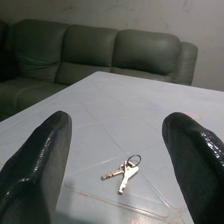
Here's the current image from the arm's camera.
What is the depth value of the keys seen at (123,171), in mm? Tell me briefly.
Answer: Along the camera's viewing axis, the keys seen at (123,171) is 256 millimetres out.
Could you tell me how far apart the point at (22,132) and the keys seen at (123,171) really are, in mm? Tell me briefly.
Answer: As the crow flies, the point at (22,132) to the keys seen at (123,171) is 179 millimetres.
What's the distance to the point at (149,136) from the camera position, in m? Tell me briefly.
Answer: The point at (149,136) appears at a camera distance of 0.360 metres.
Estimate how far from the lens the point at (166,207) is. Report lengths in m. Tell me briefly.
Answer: From the lens, the point at (166,207) is about 0.213 metres away.
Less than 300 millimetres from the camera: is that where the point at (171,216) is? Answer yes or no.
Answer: Yes.
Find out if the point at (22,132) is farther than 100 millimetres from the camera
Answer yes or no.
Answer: Yes.
